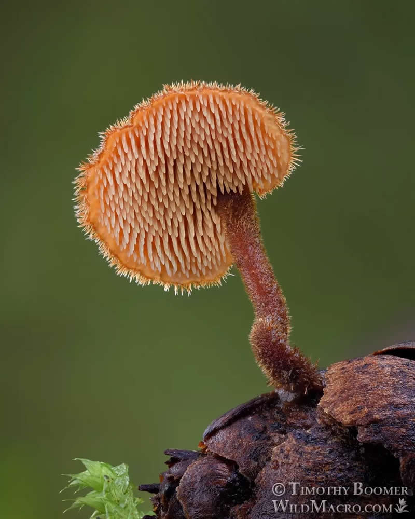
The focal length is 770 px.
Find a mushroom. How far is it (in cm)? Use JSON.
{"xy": [197, 203], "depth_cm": 7.0}
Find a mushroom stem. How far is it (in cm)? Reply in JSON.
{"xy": [265, 298], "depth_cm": 6.4}
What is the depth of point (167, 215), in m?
0.07
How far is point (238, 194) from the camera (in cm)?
6.9
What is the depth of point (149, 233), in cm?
7.1
